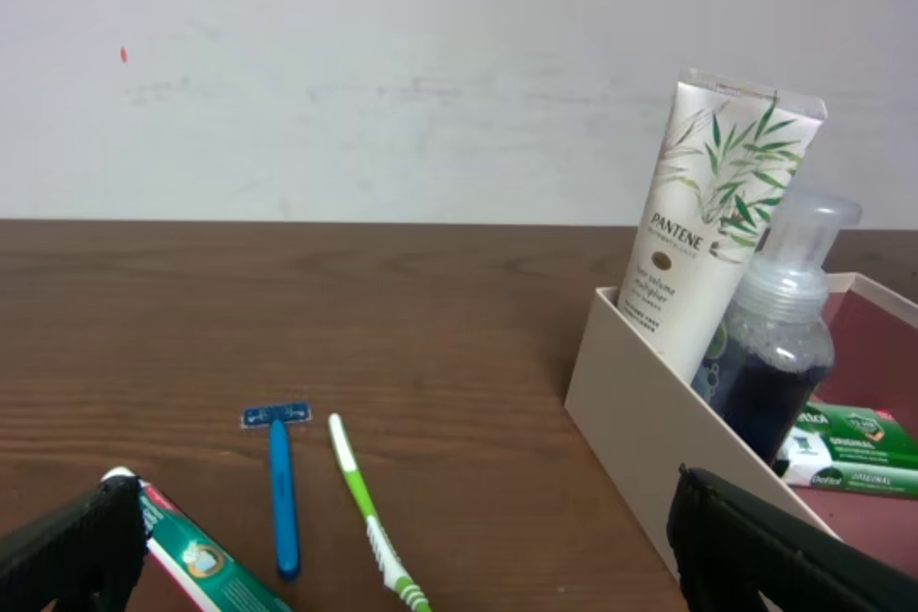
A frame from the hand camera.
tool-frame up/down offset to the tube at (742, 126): up by 3.8 cm
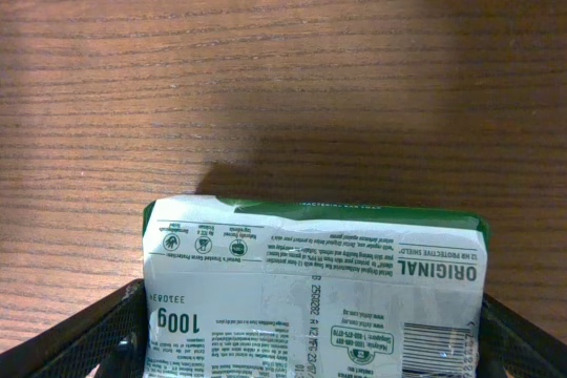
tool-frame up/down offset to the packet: up by 1.2 cm
